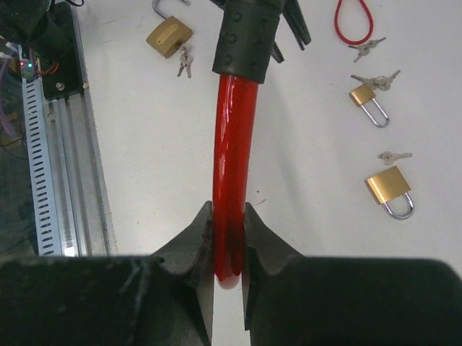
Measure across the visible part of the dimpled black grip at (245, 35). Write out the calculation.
True size ≈ 1.8 cm
Endpoints: (221, 29), (273, 42)
Apparent size = √((273 - 221)² + (42 - 29)²) = 54 px
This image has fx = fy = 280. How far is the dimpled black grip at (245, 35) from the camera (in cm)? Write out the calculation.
Depth = focal length × true size / apparent size = 280 × 1.8 / 54 = 9.3 cm
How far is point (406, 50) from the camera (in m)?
0.448
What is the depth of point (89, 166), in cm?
46.5
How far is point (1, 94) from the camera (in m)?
0.512
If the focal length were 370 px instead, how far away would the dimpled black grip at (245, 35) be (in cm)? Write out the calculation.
Depth = focal length × true size / apparent size = 370 × 1.8 / 54 = 12.3 cm
